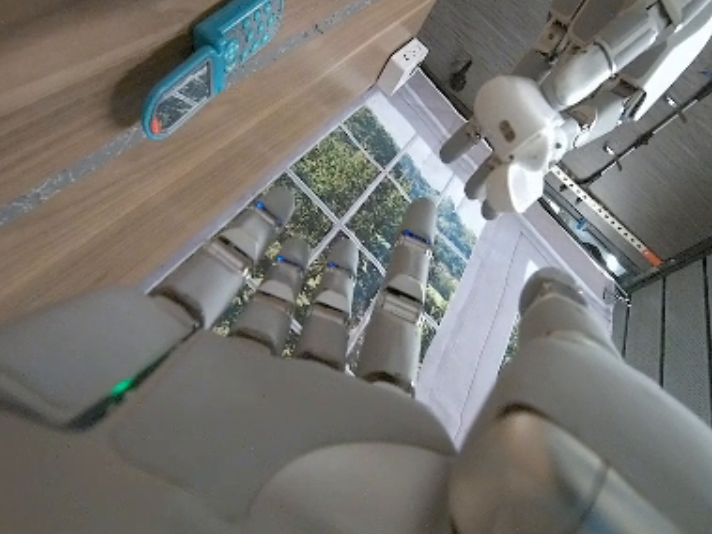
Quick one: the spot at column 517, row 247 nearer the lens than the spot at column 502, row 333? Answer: no
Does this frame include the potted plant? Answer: no
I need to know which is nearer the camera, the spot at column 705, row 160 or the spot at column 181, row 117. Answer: the spot at column 181, row 117
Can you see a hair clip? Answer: no
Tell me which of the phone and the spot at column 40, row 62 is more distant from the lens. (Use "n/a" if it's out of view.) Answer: the phone
